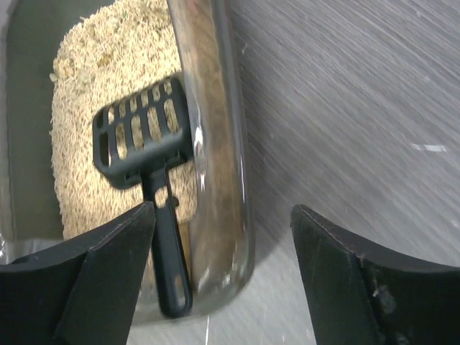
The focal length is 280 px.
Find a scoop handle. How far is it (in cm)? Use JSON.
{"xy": [171, 273], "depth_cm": 18.9}
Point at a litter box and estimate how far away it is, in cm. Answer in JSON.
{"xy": [34, 26], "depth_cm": 31.1}
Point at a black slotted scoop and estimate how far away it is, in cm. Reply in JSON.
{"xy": [146, 164], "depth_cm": 22.6}
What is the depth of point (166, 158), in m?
0.226
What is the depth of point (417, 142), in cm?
22.7
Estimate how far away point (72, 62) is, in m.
0.337
